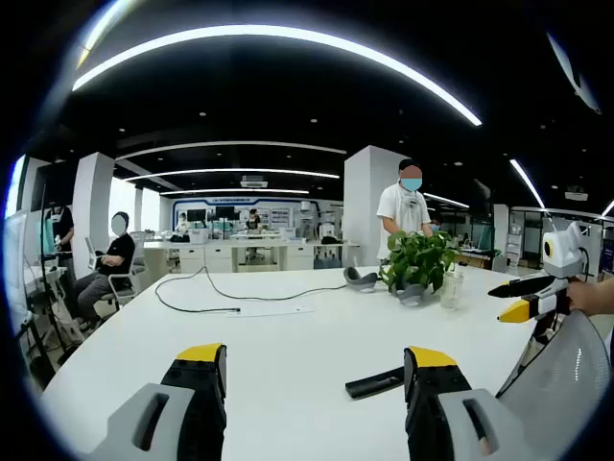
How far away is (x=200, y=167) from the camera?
324.3 centimetres

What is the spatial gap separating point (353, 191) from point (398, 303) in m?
2.606

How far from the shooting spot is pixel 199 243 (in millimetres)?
2285

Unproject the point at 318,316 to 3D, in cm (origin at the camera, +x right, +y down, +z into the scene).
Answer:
(0.8, 22.1, 60.1)

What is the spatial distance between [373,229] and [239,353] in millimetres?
2532

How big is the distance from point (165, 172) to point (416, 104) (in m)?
4.212

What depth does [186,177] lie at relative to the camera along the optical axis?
11.581ft

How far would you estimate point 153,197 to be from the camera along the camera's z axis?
10.928 feet

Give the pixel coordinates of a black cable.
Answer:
(212, 310)

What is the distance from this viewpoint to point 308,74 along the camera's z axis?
1.281m

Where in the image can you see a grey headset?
(360, 279)

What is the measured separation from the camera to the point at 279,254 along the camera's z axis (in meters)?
2.837

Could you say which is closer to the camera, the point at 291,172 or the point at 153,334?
the point at 153,334

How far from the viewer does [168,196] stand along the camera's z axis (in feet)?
12.355

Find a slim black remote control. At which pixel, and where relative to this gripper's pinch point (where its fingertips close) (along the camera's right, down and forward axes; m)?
(376, 382), offset (0.112, 0.200, 0.172)

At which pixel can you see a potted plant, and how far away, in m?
(419, 264), 0.739 m

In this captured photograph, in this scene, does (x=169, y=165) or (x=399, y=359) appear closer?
(x=399, y=359)

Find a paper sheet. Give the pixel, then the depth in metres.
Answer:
(273, 310), 0.628 metres

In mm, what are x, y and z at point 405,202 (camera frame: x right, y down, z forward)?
(698, -334, 1458)

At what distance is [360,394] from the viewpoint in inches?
10.77

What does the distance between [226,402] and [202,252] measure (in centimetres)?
228.9

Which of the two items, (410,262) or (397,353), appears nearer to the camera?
(397,353)

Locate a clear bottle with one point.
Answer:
(451, 286)
